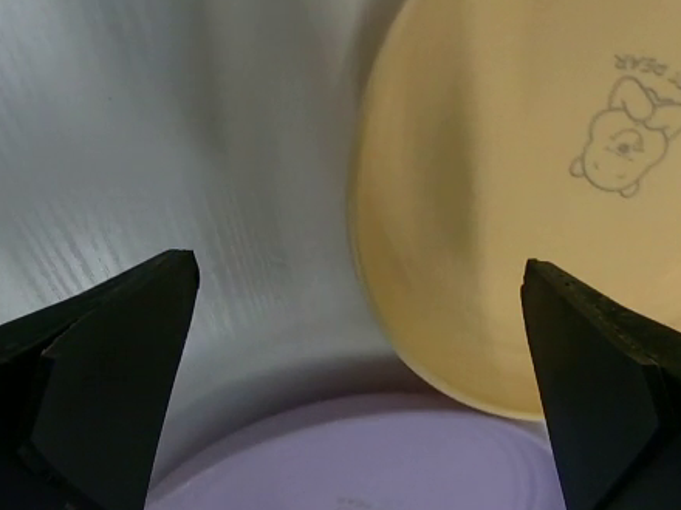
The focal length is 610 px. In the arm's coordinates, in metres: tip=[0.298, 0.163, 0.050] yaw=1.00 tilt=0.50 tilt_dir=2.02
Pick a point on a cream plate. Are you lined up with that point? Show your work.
Cream plate: at (621, 81)
Where the gripper would land: (325, 204)
Error right in the image ≈ 0.092 m
Error up in the image ≈ 0.032 m
Image right, in the arm's axes = (cos(yaw), sin(yaw)) = (cos(1.00), sin(1.00)) = (0.540, 0.841)
Image up, in the arm's axes = (-sin(yaw), cos(yaw)) = (-0.841, 0.540)
Move = error right × image right + error up × image up = 0.092 × (0.540, 0.841) + 0.032 × (-0.841, 0.540) = (0.023, 0.095) m
Target = tip + move = (0.298, 0.163) + (0.023, 0.095) = (0.321, 0.258) m
Distance to move = √(0.023² + 0.095²) = 0.098 m
Lined up (within 0.02 m)? 0.098 ≥ 0.02, so no
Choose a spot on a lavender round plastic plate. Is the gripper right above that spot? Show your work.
Lavender round plastic plate: at (404, 481)
Where the gripper would land: (325, 204)
Error right in the image ≈ 0.026 m
Error up in the image ≈ -0.128 m
Image right, in the arm's axes = (cos(yaw), sin(yaw)) = (cos(1.00), sin(1.00)) = (0.540, 0.841)
Image up, in the arm's axes = (-sin(yaw), cos(yaw)) = (-0.841, 0.540)
Move = error right × image right + error up × image up = 0.026 × (0.540, 0.841) + (-0.128) × (-0.841, 0.540) = (0.122, -0.047) m
Target = tip + move = (0.298, 0.163) + (0.122, -0.047) = (0.420, 0.116) m
Distance to move = √(0.122² + (-0.047)²) = 0.131 m
Lined up (within 0.02 m)? 0.131 ≥ 0.02, so no
